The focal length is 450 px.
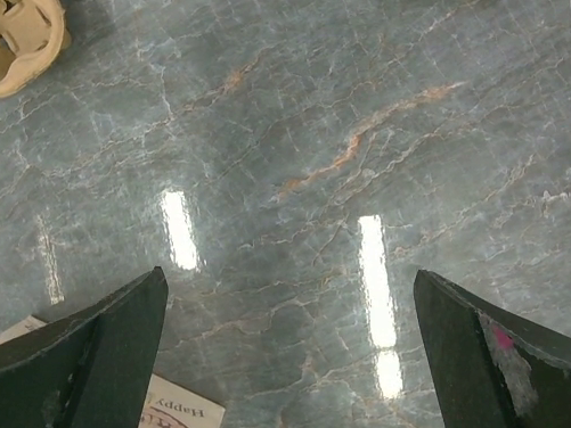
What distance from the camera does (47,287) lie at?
42.5cm

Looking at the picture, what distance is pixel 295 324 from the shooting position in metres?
0.40

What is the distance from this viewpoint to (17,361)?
0.08 meters

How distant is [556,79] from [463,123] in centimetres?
7.7

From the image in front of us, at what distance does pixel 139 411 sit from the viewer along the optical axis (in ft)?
0.41

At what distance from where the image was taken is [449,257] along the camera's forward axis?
0.37 metres

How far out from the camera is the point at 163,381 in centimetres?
41.9

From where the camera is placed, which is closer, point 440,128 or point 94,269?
point 440,128

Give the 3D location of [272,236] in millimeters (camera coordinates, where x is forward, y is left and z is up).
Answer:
(389, 11, -19)

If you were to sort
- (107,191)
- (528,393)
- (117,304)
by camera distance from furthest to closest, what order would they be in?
(107,191) → (117,304) → (528,393)

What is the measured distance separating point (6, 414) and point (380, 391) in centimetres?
37.7

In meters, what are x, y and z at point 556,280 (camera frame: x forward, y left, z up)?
(0.363, -0.226, -0.056)

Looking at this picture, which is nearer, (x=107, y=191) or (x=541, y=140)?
(x=541, y=140)

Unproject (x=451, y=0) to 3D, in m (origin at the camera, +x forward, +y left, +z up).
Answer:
(0.343, -0.129, 0.166)

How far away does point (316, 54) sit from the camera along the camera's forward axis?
362 millimetres

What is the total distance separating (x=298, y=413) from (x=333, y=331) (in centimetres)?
8.8

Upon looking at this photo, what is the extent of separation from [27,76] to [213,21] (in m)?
0.15

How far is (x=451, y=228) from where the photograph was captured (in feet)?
1.21

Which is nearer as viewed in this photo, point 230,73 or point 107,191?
point 230,73

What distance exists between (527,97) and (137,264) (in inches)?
14.18

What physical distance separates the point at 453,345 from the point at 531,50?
1.033 feet

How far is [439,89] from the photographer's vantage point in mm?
354

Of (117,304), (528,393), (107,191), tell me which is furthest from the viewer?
(107,191)
